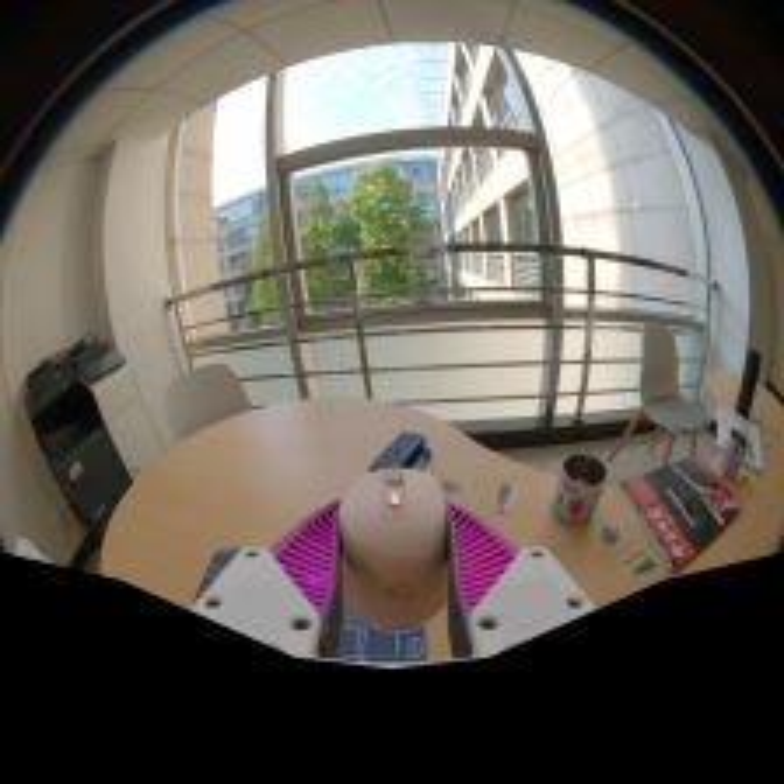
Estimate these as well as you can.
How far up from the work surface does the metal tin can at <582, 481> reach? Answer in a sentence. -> It's 79 mm tall.
